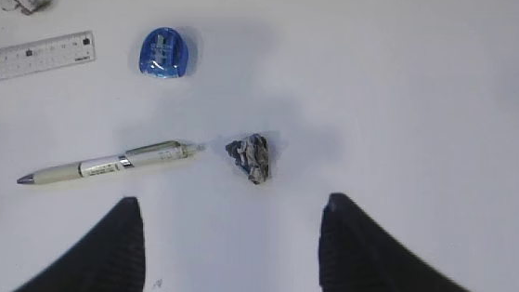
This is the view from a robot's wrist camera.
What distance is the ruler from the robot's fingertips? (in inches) 12.5 inches
